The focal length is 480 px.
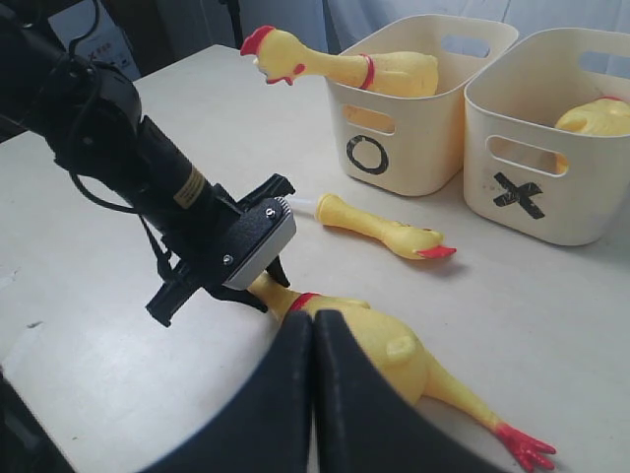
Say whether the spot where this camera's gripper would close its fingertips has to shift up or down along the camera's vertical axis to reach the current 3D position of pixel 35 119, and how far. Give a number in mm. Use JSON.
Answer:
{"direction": "up", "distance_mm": 91}

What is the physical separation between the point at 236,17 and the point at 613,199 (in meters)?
1.015

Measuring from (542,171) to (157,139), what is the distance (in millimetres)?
356

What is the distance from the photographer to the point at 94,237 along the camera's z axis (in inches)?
25.03

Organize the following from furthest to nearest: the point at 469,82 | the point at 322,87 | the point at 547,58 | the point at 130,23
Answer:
the point at 130,23
the point at 322,87
the point at 547,58
the point at 469,82

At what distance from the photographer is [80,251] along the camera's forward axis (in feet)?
2.027

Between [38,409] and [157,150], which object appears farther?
[38,409]

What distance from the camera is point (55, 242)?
2.088 feet

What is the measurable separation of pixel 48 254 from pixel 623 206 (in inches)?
27.33

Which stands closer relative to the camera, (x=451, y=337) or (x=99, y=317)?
(x=451, y=337)

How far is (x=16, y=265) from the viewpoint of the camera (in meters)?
0.611

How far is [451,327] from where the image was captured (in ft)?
1.511

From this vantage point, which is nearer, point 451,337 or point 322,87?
point 451,337

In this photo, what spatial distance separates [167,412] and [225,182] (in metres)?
0.347

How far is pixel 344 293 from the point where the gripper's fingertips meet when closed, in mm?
393

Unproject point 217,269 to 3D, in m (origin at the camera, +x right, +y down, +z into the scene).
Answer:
(-0.073, 0.041, 0.366)

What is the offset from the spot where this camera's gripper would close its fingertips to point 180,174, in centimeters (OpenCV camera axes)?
(-9.8, -6.2, 24.1)

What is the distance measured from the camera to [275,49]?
0.523 m

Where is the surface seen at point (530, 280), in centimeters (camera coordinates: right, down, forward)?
(21.9, 6.5, 49.2)

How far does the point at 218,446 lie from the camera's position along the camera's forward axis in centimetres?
6.4

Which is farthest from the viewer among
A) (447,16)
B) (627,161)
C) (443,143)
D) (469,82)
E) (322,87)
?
(322,87)

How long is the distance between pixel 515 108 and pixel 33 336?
62.2cm

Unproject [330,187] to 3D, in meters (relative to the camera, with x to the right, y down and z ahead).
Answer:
(0.023, -0.038, 0.657)

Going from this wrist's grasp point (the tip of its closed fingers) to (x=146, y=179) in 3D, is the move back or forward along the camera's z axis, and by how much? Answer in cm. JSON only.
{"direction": "forward", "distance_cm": 22.5}

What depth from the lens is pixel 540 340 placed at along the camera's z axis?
43.8 centimetres

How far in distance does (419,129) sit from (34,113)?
37.8cm

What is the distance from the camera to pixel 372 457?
61 millimetres
